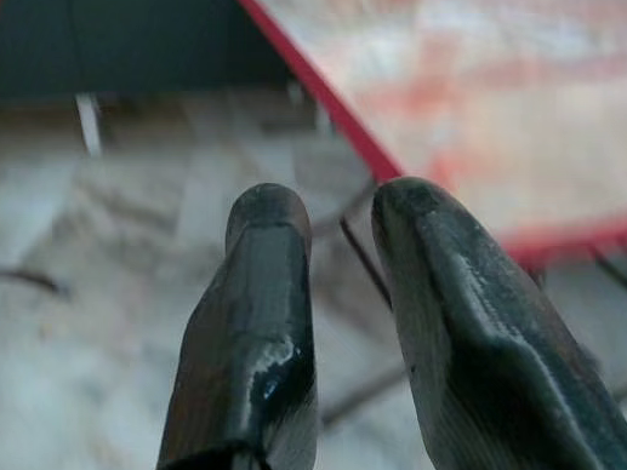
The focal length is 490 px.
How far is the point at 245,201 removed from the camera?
9.5 cm

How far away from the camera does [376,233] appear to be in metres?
0.099

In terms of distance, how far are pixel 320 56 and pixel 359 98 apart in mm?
68

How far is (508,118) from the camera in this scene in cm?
30.9

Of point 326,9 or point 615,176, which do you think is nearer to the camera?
point 615,176

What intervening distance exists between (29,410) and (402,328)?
92.7cm

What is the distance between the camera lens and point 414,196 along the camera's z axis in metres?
0.086

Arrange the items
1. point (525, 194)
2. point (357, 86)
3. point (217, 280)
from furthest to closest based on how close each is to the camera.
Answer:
point (357, 86)
point (525, 194)
point (217, 280)

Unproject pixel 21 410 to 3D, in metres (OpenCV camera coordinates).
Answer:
(-0.499, 0.299, 0.811)

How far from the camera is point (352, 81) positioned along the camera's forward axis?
32.4cm

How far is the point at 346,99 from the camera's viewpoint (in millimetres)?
302

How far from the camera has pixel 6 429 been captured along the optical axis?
79.0cm

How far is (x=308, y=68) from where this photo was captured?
0.342m

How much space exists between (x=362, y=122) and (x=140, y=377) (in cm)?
76.5

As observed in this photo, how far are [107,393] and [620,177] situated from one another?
847 mm

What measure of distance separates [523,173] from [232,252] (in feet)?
0.745

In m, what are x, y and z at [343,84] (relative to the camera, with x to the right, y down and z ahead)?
(0.019, -0.099, 0.320)

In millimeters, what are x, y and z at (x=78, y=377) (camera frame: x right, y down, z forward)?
(-425, 257, 863)

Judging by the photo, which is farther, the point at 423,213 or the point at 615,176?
the point at 615,176

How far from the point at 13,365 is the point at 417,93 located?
0.877 meters

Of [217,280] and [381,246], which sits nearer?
[217,280]

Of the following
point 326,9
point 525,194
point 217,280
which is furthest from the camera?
point 326,9

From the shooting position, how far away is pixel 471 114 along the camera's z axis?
307 millimetres
